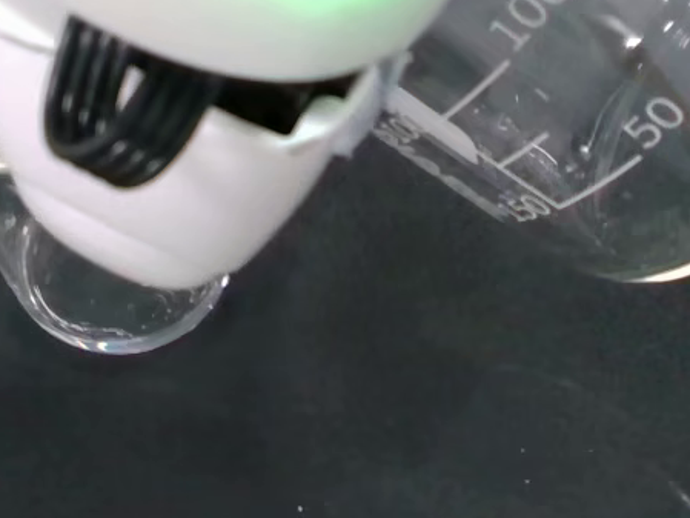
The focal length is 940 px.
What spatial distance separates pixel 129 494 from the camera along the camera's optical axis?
0.771 feet

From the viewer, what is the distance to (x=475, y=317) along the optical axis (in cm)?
25.8

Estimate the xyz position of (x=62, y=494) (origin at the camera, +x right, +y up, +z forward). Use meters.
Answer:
(-0.071, -0.059, 0.235)

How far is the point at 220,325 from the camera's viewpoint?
10.11 inches

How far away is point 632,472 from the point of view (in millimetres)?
239

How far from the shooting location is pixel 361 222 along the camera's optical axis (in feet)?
0.892

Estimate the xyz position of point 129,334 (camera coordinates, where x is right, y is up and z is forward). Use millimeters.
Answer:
(-59, -21, 255)

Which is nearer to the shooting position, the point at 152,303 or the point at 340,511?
the point at 340,511

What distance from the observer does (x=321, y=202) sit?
0.275 meters

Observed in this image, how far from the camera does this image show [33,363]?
250 mm

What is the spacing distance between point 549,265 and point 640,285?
0.025 meters

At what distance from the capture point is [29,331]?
0.836 ft

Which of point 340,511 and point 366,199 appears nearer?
point 340,511

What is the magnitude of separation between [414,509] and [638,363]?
7.2 cm

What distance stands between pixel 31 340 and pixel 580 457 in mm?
148

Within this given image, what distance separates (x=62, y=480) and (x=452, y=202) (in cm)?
13.2

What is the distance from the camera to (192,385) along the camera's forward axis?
0.249m

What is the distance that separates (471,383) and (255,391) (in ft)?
0.187

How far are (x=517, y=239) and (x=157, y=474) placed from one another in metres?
0.118

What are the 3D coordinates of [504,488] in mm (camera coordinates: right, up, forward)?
(40, -57, 237)

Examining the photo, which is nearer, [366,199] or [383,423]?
[383,423]
